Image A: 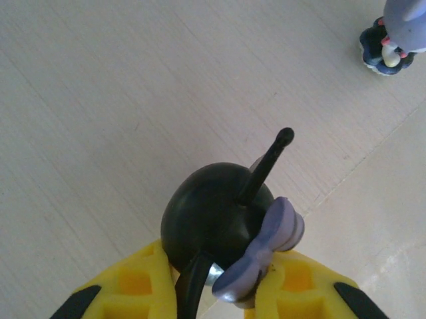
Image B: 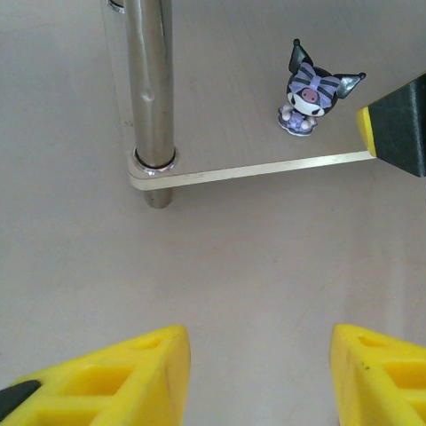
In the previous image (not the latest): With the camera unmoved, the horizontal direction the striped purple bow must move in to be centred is left.
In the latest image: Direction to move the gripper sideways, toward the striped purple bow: right.
